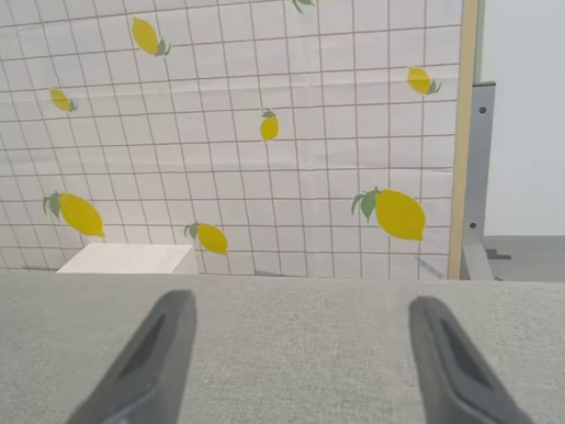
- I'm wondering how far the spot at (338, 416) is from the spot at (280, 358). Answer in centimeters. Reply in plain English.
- The spot at (280, 358) and the spot at (338, 416) are 6.0 centimetres apart.
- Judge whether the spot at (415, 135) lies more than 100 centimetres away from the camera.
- nope
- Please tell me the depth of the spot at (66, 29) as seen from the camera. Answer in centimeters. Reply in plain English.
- From the viewpoint of this photo, the spot at (66, 29) is 88.3 centimetres away.
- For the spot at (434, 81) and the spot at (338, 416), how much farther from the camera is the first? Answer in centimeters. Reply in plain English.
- Along the depth axis, the spot at (434, 81) lies beyond the spot at (338, 416) by 53.1 centimetres.
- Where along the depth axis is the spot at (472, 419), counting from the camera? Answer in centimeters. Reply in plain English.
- The distance from the camera to the spot at (472, 419) is 7.8 centimetres.
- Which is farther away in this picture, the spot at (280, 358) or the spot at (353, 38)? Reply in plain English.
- As for the spot at (280, 358) and the spot at (353, 38), the farther away is the spot at (353, 38).
